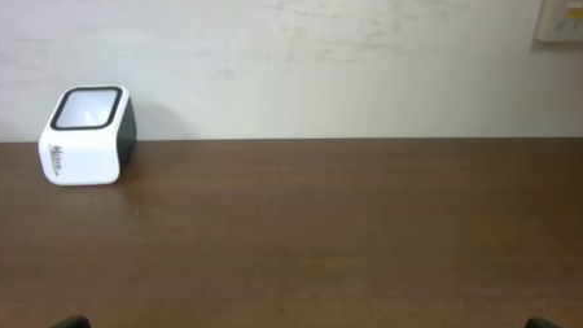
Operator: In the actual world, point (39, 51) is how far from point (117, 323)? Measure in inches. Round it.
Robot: approx. 17 in
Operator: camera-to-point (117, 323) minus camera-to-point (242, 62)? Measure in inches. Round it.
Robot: approx. -11 in
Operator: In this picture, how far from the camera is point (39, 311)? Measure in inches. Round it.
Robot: approx. 13 in
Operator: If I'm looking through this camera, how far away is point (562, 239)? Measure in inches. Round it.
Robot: approx. 16 in
